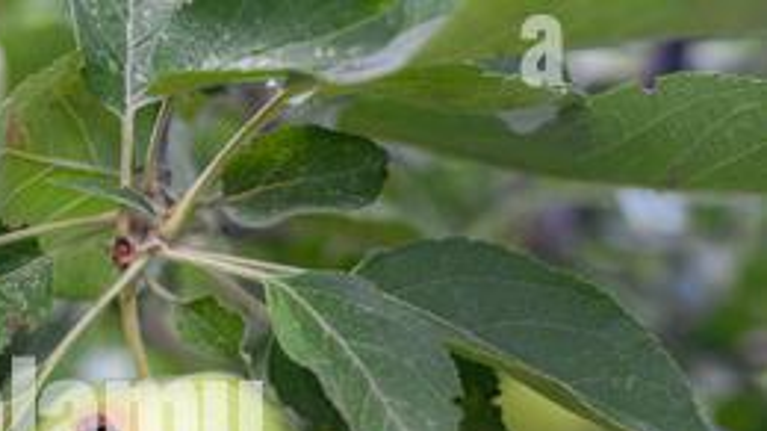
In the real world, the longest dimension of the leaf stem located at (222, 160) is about 4cm.
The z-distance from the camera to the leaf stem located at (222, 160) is 47cm.
